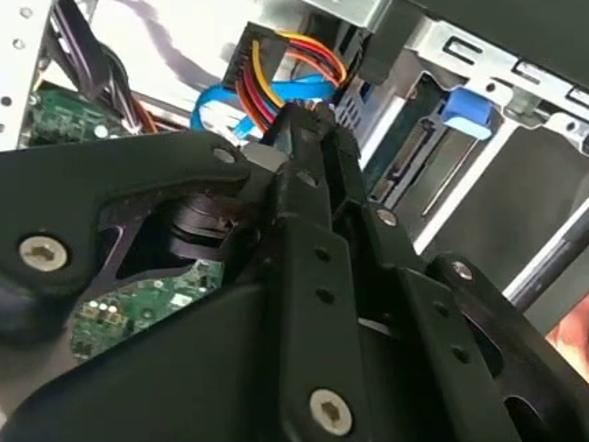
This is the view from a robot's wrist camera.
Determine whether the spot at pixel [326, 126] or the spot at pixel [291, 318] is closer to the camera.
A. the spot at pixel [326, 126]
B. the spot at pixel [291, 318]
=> B. the spot at pixel [291, 318]
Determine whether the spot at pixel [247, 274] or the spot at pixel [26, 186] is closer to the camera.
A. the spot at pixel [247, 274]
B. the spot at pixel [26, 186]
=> B. the spot at pixel [26, 186]
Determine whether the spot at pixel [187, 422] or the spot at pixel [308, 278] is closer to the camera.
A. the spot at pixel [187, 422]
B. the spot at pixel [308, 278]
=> A. the spot at pixel [187, 422]
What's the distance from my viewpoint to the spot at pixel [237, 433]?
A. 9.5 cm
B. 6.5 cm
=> B. 6.5 cm
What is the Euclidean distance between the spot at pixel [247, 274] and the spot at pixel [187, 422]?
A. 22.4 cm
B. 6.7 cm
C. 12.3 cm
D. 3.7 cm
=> D. 3.7 cm
